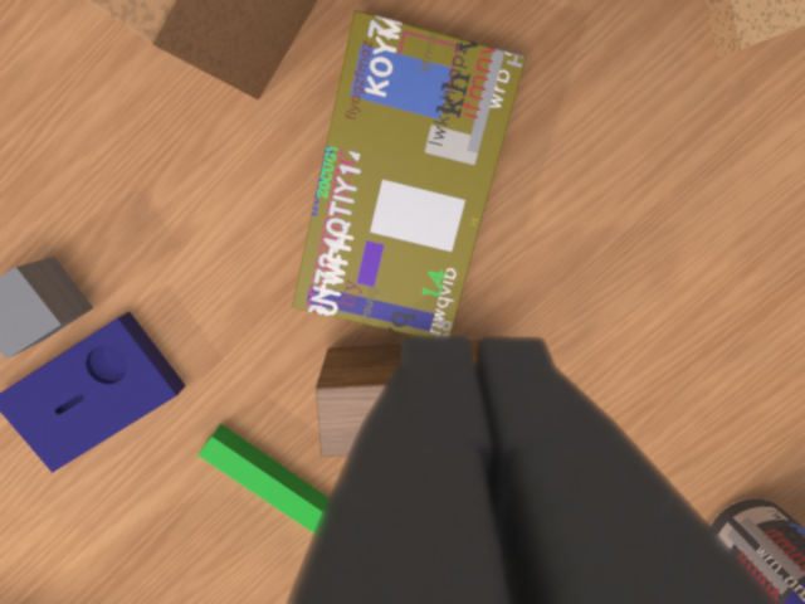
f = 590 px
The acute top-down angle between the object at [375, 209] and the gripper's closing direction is 77°.
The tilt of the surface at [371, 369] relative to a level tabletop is 90°.
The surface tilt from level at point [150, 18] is 0°.
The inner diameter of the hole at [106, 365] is 22 millimeters.
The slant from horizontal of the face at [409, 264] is 0°.
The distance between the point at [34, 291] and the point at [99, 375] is 60 millimeters.
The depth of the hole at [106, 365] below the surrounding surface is 5 millimeters.
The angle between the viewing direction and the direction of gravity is 13°.
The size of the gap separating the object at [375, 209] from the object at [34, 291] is 113 millimeters.
